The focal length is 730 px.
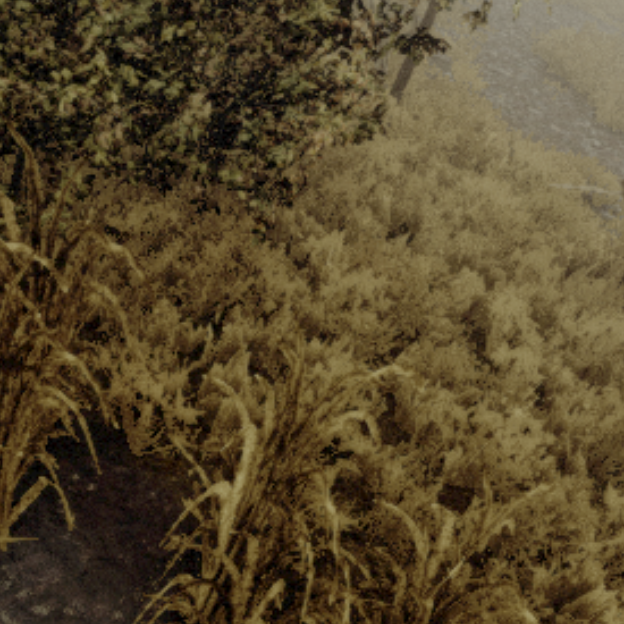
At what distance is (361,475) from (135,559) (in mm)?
1493

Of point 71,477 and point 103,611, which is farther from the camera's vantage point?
point 71,477

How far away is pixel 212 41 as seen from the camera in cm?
442

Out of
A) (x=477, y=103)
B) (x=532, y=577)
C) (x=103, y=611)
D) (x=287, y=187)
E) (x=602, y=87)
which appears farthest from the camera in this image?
(x=602, y=87)

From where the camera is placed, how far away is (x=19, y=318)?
3427mm

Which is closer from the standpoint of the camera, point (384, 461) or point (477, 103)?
point (384, 461)

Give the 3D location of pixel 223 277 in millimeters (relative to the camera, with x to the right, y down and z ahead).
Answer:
(-643, -242, 5174)

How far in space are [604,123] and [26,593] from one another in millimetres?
11709

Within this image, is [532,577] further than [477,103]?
No

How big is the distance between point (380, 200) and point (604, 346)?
93.8 inches

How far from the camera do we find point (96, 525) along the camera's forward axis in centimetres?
382

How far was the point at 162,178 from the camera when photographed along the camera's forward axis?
5.27 metres

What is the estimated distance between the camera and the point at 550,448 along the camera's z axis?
539 cm

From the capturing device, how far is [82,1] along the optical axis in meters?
4.26

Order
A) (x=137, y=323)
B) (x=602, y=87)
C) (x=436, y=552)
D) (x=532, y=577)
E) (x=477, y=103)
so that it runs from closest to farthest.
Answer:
(x=436, y=552) → (x=532, y=577) → (x=137, y=323) → (x=477, y=103) → (x=602, y=87)

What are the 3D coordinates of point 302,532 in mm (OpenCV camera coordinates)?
(-35, 728, 2395)

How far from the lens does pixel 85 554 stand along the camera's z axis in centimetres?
368

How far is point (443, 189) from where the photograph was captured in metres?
7.55

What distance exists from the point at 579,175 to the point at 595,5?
46.8 feet

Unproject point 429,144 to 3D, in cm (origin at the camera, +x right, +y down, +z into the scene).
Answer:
(128, -185, 808)

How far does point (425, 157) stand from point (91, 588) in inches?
237

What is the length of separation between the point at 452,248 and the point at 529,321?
104 cm

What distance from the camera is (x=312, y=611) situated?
9.06ft
